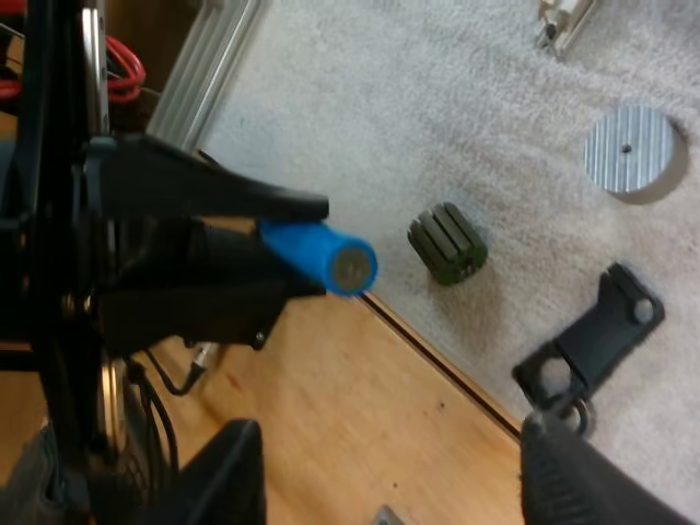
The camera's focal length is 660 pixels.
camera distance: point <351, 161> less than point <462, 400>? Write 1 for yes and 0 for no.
0

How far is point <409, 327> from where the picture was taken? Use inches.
19.2in.

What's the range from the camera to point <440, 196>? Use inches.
19.1in.

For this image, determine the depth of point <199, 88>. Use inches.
27.0in.

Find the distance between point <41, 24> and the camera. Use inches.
8.0in.

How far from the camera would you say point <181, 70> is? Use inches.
27.7in.

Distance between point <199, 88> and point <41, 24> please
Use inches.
19.7in.

